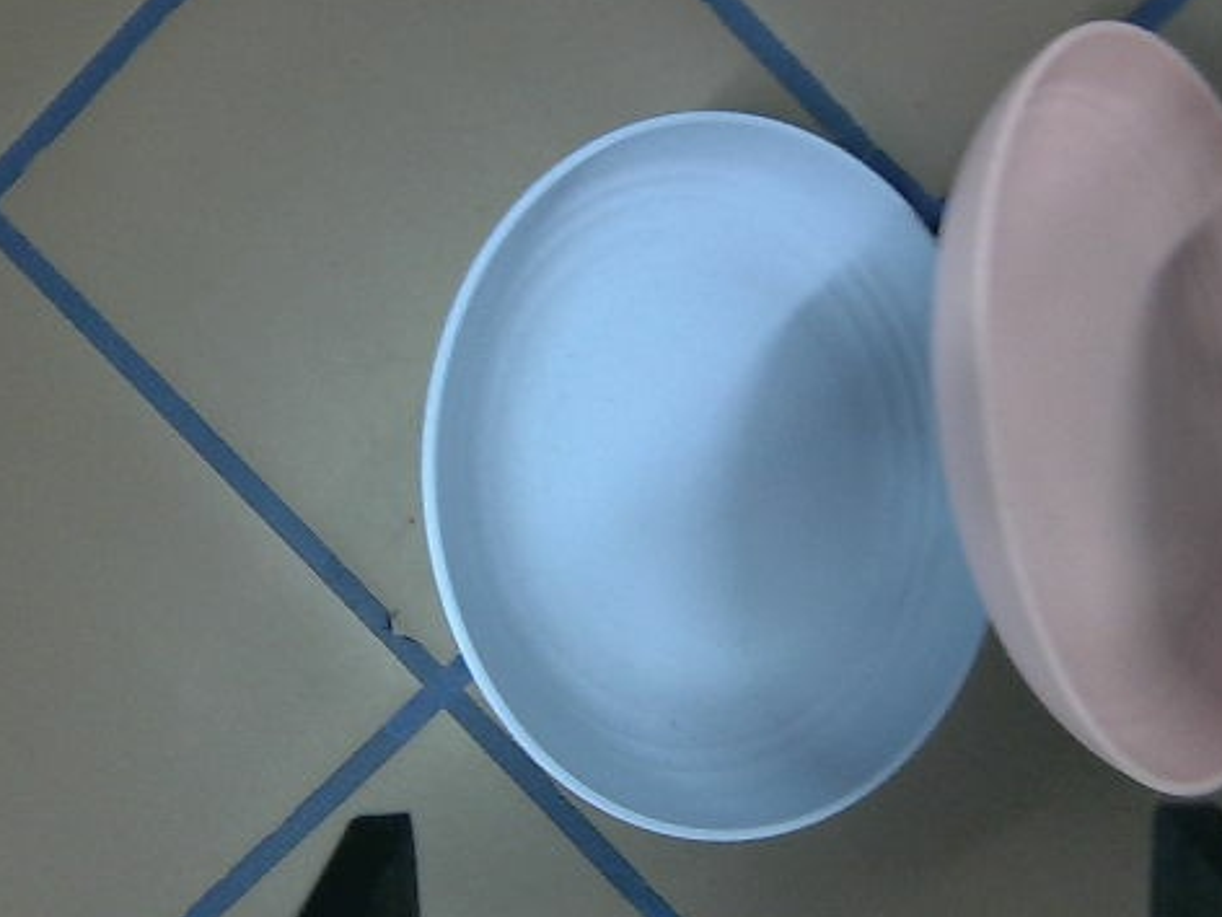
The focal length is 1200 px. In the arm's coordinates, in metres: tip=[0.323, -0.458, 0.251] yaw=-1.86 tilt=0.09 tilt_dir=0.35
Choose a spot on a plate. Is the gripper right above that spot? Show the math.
Plate: pixel (708, 591)
Going straight down, the gripper lands at: (763, 555)
Offset right in the image ≈ -0.017 m
Offset up in the image ≈ -0.010 m
Image right, in the arm's axes = (cos(yaw), sin(yaw)) = (cos(-1.86), sin(-1.86)) = (-0.285, -0.958)
Image up, in the arm's axes = (-sin(yaw), cos(yaw)) = (0.958, -0.285)
Move = offset right × image right + offset up × image up = -0.017 × (-0.285, -0.958) + (-0.010) × (0.958, -0.285) = (-0.005, 0.019) m
Goal = tip + move = (0.323, -0.458) + (-0.005, 0.019) = (0.318, -0.439) m
Length of the move = √((-0.005)² + 0.019²) = 0.01965 m
Lined up (within 0.02 m)? 0.01965 < 0.02, so yes
